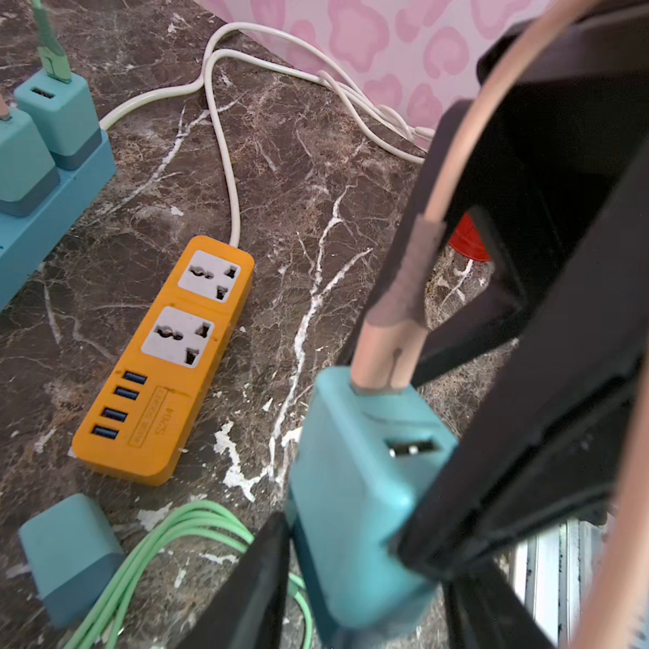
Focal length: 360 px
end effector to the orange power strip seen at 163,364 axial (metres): 0.128
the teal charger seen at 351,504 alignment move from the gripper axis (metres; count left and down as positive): [+0.003, -0.029]
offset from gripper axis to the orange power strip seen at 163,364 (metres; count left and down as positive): [+0.126, +0.036]
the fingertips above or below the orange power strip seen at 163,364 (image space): below
